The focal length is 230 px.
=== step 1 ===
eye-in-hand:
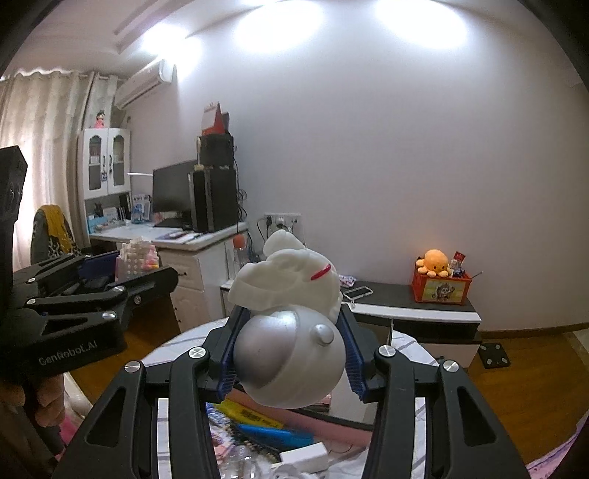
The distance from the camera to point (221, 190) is 1250mm.
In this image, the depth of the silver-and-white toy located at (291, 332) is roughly 74mm.
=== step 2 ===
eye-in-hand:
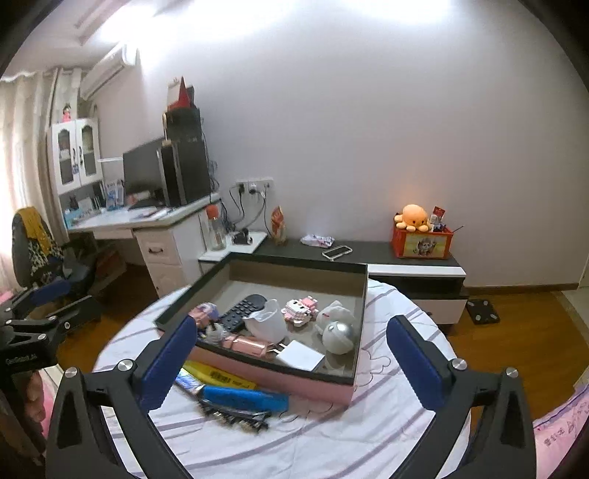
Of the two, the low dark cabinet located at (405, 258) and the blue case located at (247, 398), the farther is the low dark cabinet.
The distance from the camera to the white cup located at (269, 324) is 282mm.
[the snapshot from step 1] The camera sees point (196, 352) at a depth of 71mm.
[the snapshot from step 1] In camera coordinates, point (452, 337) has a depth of 881mm.
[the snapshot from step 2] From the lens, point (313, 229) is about 1395mm away.
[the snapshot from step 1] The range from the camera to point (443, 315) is 914mm.
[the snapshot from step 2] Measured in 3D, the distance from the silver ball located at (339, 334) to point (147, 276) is 2193mm.
